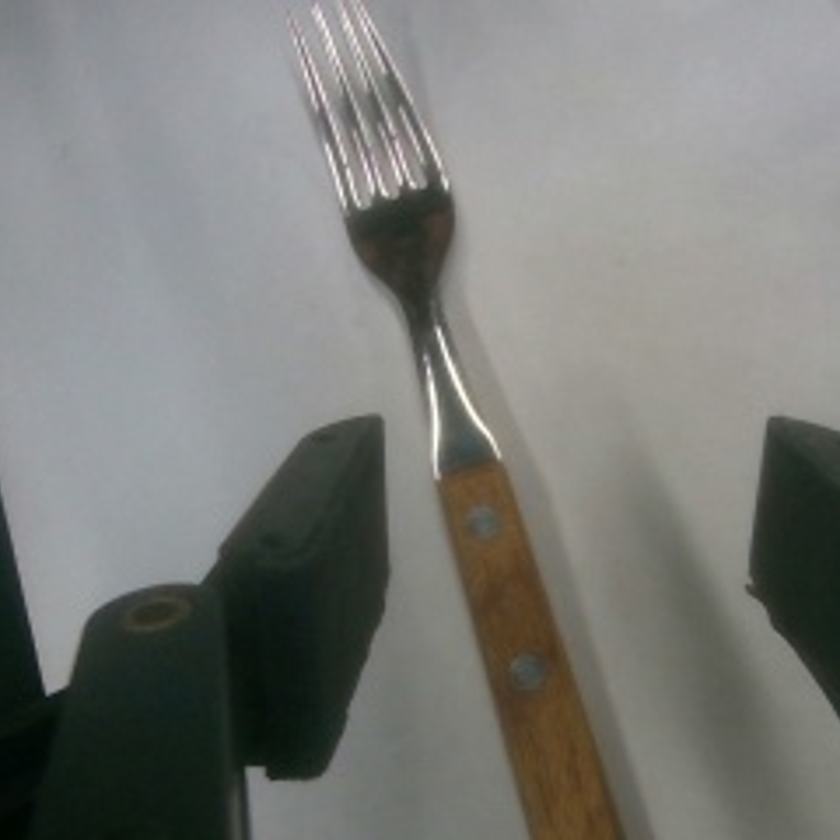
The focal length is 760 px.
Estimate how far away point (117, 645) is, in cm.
6.2
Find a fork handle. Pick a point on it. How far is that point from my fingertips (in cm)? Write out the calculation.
Where the fingertips would meet: at (563, 464), depth ≈ 11.2 cm
Fork handle: at (537, 701), depth ≈ 13.0 cm
Forward = object depth − fingertip depth = 13.0 − 11.2 = 1.8 cm
Right of the fingertips ≈ -0.3 cm
Down from the fingertips ≈ 4.2 cm
Straight-line distance = √(forward² + right² + down²) = √(1.8² + (-0.3)² + 4.2²) = 4.6 cm
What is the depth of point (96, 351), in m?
0.170
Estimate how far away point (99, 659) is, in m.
0.060
